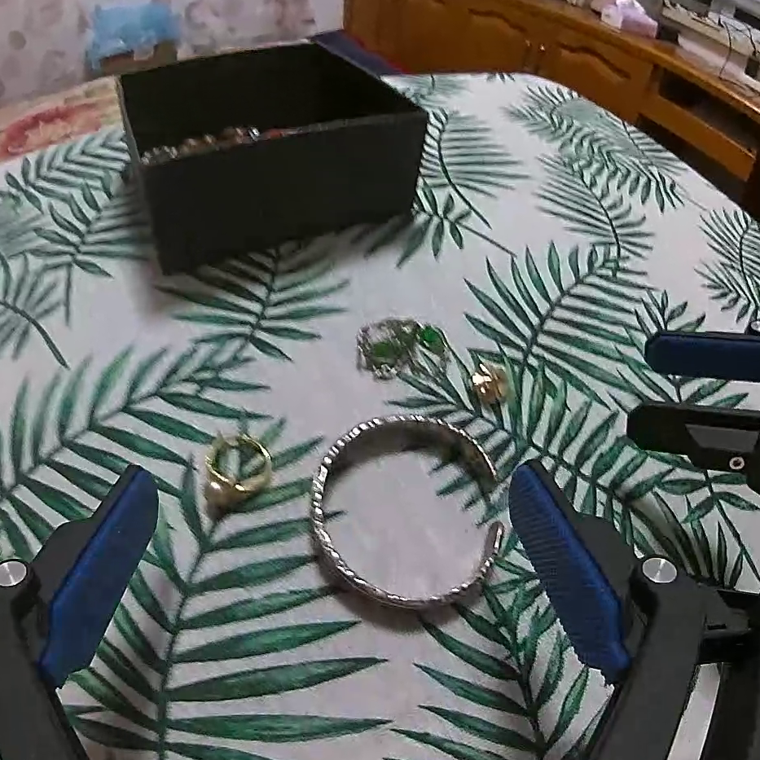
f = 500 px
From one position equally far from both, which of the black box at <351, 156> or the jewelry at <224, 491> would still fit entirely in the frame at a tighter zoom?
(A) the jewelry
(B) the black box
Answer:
(A)
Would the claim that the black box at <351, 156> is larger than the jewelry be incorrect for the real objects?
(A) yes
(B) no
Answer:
(B)
